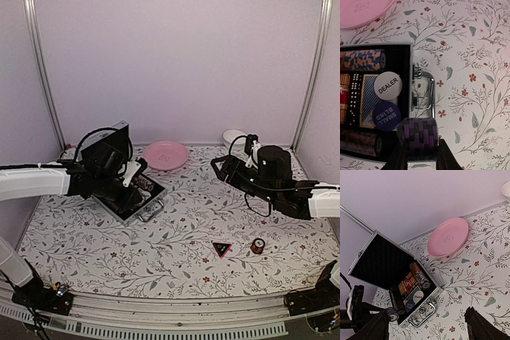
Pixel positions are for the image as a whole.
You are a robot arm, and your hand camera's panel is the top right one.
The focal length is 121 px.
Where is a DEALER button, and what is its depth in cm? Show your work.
Location: (389, 85)
Edge pixels: (387, 71), (387, 100)
Apparent span = 100 - 71 = 29 px
Physical span ≈ 4.6 cm
Distance from the camera = focal length * physical span / apparent span = 121 * 4.6 / 29 = 19.2 cm
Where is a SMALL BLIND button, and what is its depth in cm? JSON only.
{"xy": [386, 115], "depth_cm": 17.4}
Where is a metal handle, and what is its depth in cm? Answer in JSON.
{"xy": [432, 94], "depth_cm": 20.5}
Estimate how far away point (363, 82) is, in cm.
19.0
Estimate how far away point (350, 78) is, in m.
0.198
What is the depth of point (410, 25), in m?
0.250
